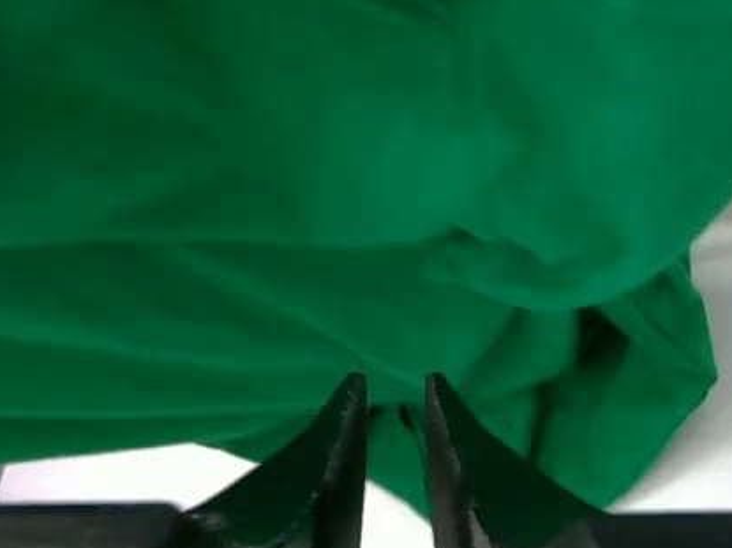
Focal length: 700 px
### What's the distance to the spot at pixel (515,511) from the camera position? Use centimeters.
Approximately 7.7 cm.

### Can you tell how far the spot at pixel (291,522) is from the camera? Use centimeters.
Approximately 7.5 cm.

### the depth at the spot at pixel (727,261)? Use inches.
Approximately 14.0 in.

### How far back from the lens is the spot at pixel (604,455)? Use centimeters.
Approximately 32.7 cm.

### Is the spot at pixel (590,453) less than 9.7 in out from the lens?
No.

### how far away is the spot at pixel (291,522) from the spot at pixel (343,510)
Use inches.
Approximately 0.6 in.

